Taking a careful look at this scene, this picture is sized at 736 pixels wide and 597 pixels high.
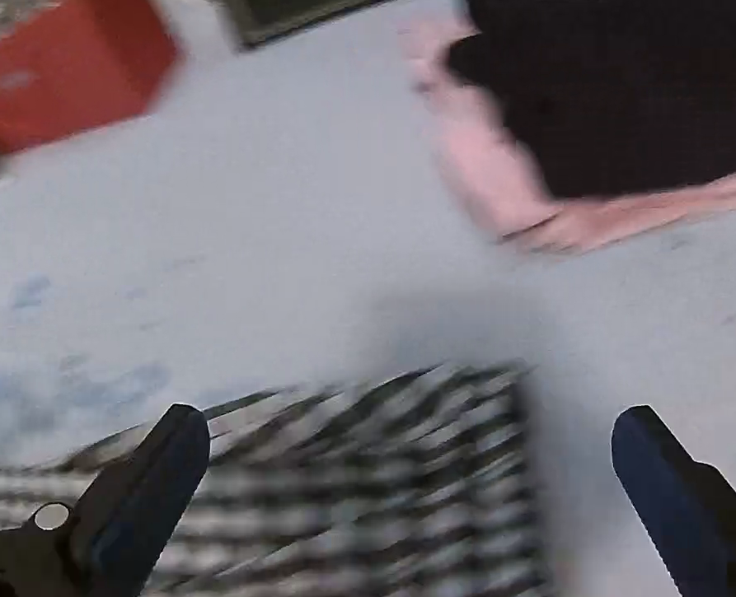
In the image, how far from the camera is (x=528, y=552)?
6.42 inches

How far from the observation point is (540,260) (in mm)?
246

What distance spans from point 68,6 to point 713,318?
519mm

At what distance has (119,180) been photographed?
0.38 meters

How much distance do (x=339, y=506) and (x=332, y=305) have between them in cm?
11.4

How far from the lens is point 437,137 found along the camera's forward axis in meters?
0.31

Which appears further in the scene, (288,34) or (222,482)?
(288,34)

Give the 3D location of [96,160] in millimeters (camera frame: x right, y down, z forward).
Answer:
(-258, -123, 412)

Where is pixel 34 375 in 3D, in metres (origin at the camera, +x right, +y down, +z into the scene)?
(-0.239, 0.060, 0.301)

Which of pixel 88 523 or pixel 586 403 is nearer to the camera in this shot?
pixel 88 523

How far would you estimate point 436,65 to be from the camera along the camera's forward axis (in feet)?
1.02

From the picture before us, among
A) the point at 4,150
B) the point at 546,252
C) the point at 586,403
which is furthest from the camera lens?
the point at 4,150

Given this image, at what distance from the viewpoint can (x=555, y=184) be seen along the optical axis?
227 millimetres

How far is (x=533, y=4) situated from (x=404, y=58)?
0.427 ft

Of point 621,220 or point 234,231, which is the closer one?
point 621,220

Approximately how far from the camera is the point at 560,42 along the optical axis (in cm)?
22.7

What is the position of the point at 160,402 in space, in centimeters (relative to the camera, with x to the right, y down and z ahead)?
(-11.8, 6.0, 26.5)

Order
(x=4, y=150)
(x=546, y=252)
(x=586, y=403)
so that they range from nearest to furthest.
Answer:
(x=586, y=403) < (x=546, y=252) < (x=4, y=150)

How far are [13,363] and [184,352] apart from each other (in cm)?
17.1

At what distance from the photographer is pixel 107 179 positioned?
1.274 ft

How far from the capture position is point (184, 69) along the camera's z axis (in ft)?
1.48

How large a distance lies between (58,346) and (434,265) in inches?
10.44

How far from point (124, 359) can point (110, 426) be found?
0.143ft
